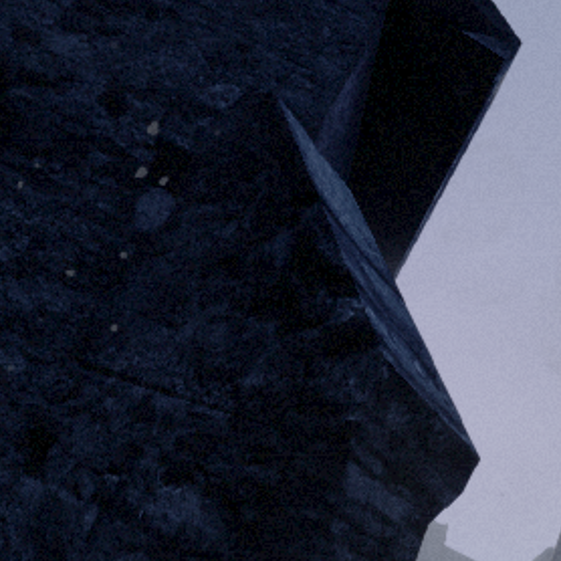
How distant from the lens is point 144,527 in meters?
1.91

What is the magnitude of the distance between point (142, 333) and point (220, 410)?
623 millimetres

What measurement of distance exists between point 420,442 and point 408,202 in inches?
125

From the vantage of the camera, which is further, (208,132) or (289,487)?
(208,132)

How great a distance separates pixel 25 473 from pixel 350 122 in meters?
2.75

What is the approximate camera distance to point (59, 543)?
2106mm

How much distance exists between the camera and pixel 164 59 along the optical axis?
10.9 ft

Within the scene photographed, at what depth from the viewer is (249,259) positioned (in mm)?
2352

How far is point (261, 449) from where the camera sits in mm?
1815

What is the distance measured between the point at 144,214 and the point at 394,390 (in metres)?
1.65

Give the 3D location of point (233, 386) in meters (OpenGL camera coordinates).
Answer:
(-0.15, -0.34, -2.00)

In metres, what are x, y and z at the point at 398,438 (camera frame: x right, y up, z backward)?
(0.34, -0.46, -1.81)

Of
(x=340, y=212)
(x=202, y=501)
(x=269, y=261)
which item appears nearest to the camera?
(x=202, y=501)

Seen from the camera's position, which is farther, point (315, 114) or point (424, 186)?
point (424, 186)

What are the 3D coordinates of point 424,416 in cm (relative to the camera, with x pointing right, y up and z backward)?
(42, -41, -187)

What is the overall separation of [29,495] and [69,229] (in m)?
1.18

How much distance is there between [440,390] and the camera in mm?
2210

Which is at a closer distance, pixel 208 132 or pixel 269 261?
pixel 269 261

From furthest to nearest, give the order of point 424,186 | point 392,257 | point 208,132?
point 392,257
point 424,186
point 208,132

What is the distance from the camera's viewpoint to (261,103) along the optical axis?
119 inches

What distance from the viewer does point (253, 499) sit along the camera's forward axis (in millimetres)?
1725

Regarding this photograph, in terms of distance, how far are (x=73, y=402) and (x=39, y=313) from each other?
18.0 inches

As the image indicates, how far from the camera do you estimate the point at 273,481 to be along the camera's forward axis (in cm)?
172
